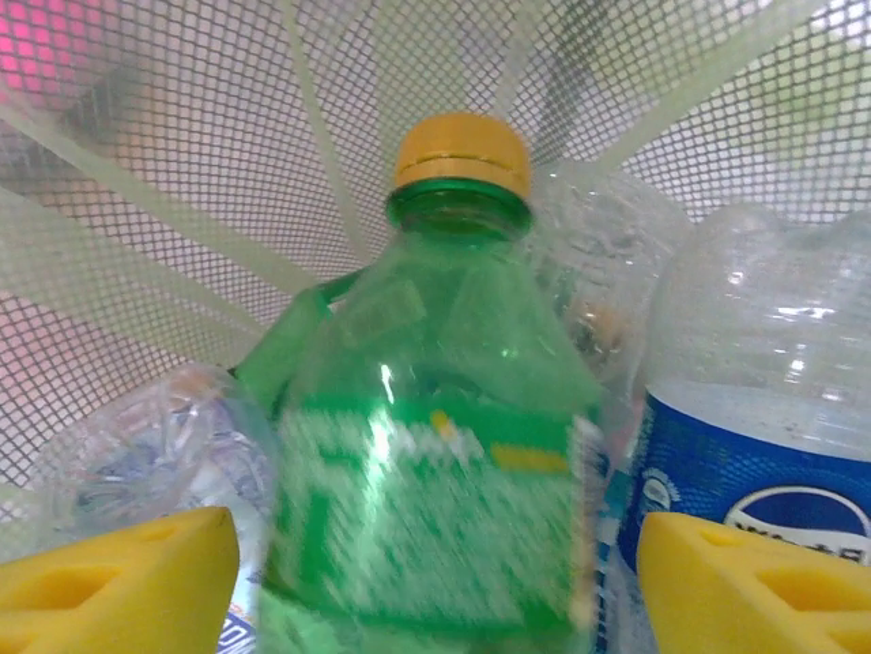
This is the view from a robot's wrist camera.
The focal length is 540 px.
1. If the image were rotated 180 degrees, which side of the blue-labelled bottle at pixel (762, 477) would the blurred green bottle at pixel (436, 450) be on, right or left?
Right.
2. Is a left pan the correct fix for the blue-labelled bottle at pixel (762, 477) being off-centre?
No.
